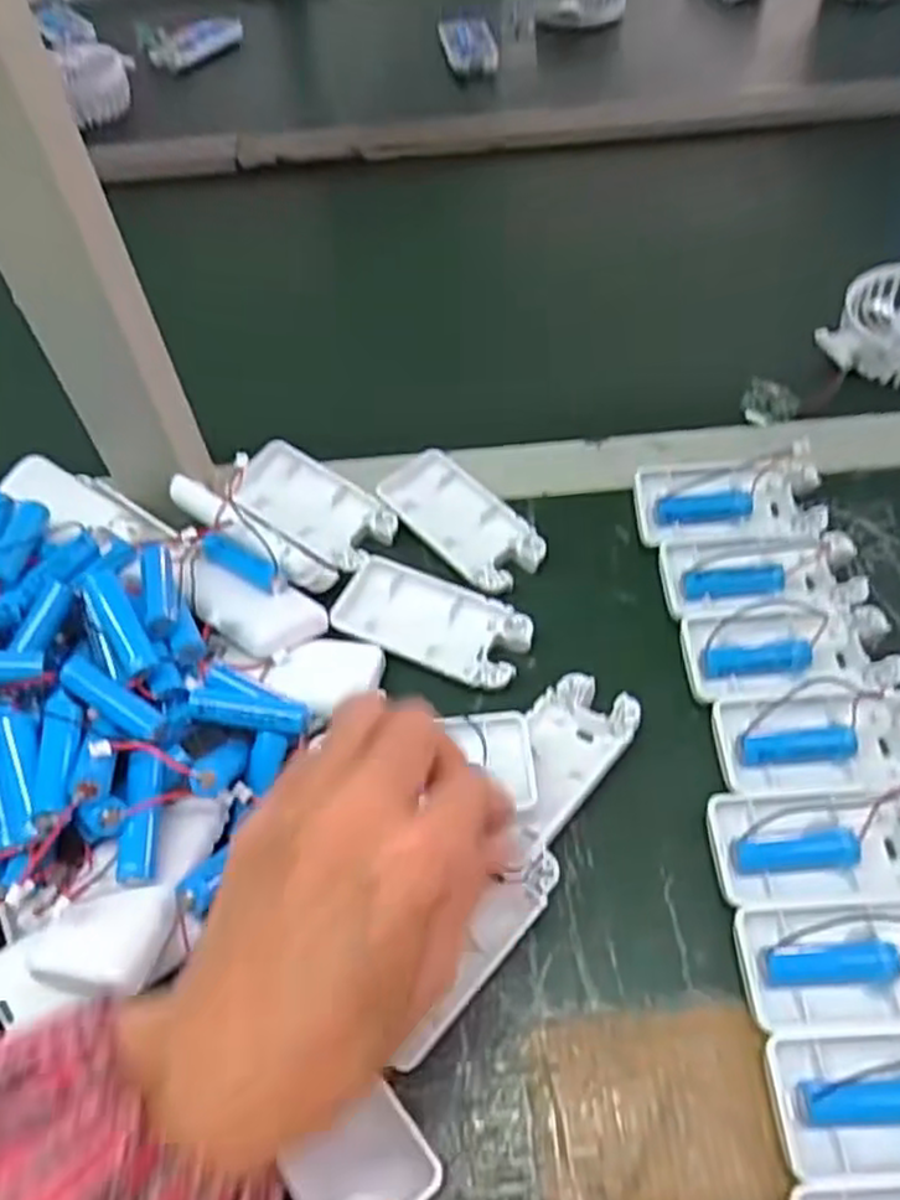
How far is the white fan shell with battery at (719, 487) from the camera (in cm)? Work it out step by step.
Edge pixels: (635, 516), (820, 482)
Real span: about 9.8 cm
Apparent span = sqrt((820 - 635)^2 + (516 - 482)^2) = 188 px
Focal length: about 870 px
Distance from the camera = focal length * real span / apparent span = 870 * 9.8 / 188 = 45.4 cm
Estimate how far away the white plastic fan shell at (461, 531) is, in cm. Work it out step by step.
Edge pixels: (403, 463), (531, 574)
Real span: about 9.2 cm
Apparent span = sqrt((531 - 403)^2 + (574 - 463)^2) = 169 px
Distance from the camera = focal length * real span / apparent span = 870 * 9.2 / 169 = 47.4 cm
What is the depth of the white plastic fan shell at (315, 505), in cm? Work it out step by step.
Edge pixels: (252, 457), (390, 545)
Real span: about 9.0 cm
Apparent span = sqrt((390 - 252)^2 + (545 - 457)^2) = 164 px
Distance from the camera = focal length * real span / apparent span = 870 * 9.0 / 164 = 47.7 cm
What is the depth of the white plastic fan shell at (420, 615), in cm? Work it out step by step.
Edge pixels: (348, 581), (528, 651)
Real span: about 9.6 cm
Apparent span = sqrt((528 - 348)^2 + (651 - 581)^2) = 193 px
Distance from the camera = focal length * real span / apparent span = 870 * 9.6 / 193 = 43.3 cm
